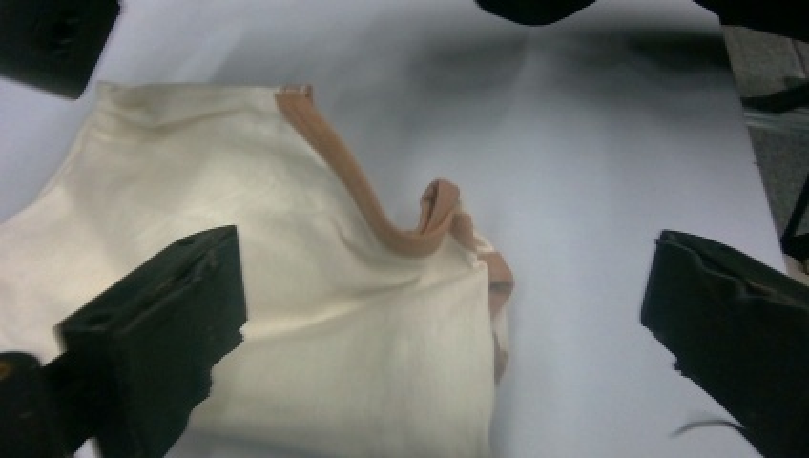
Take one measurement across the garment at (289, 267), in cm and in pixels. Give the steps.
True size ~ 22.4 cm
Edges: (11, 221), (504, 303)
Size in pixels = sqrt((504 - 11)**2 + (303 - 221)**2) = 500 px
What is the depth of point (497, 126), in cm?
22.2
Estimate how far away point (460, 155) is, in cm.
21.3
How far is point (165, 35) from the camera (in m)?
0.275
